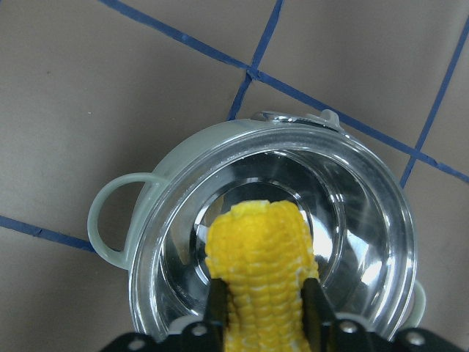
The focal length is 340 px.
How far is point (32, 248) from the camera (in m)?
0.346
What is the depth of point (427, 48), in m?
0.415
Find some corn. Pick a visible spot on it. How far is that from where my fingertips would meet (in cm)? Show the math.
Where the fingertips would meet: pixel (262, 298), depth: about 16.0 cm
Corn: pixel (259, 243), depth: about 16.7 cm
Forward = object depth - fingertip depth = 16.7 - 16.0 = 0.7 cm
Right of the fingertips: about -0.1 cm
Down from the fingertips: about -2.5 cm
Distance = sqrt(forward^2 + right^2 + down^2) = sqrt(0.7^2 + (-0.1)^2 + (-2.5)^2) = 2.6 cm
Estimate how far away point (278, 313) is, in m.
0.160
